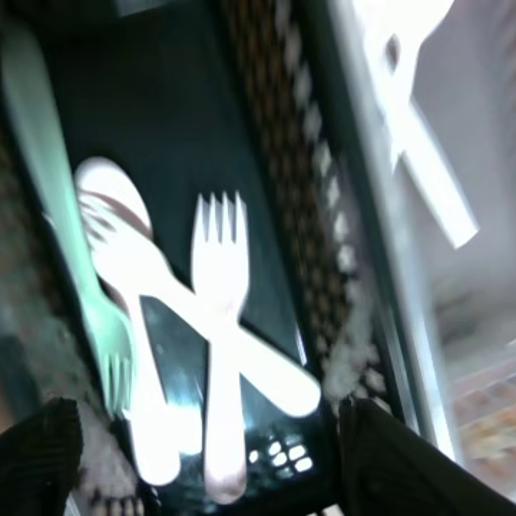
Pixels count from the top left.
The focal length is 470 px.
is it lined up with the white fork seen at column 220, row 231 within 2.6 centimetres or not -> yes
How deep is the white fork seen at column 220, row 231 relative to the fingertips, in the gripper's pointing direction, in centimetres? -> 12.9 centimetres
